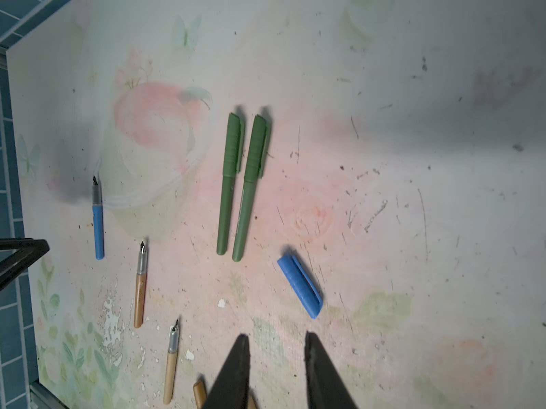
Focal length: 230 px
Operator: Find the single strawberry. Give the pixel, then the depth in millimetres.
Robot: There isn't a single strawberry in this view.
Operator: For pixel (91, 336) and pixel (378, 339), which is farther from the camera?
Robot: Pixel (91, 336)
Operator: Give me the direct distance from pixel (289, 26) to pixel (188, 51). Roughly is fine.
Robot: 124 mm
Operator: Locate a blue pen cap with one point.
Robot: (300, 286)
